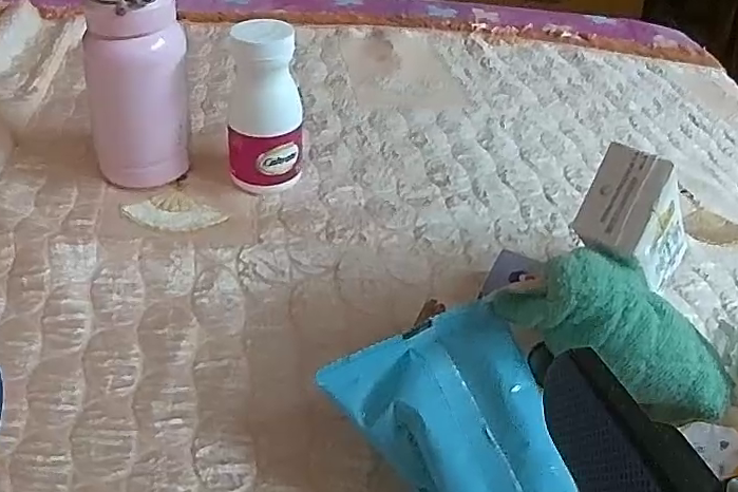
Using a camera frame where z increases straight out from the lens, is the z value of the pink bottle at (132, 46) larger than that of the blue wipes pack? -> yes
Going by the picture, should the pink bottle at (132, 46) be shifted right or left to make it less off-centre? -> right
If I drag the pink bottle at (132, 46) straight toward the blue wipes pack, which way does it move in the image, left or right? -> right
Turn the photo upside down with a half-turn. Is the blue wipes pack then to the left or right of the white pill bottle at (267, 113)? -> left
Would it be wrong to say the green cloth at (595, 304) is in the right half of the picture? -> no
